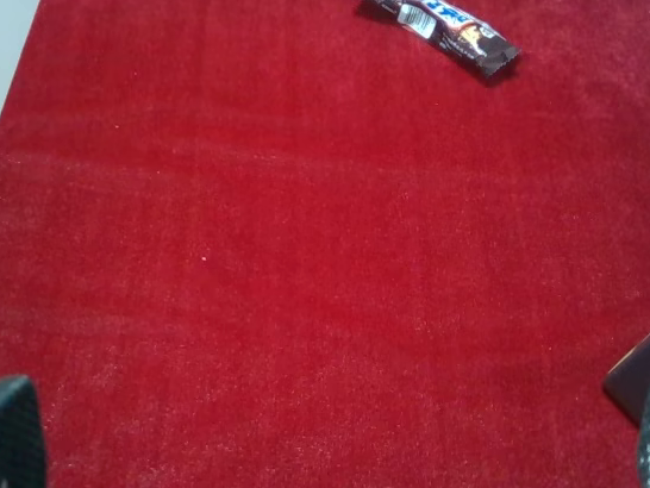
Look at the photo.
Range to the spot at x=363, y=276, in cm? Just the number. 40.0
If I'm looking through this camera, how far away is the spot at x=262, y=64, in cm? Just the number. 47.4
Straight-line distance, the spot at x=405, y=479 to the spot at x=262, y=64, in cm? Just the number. 27.3
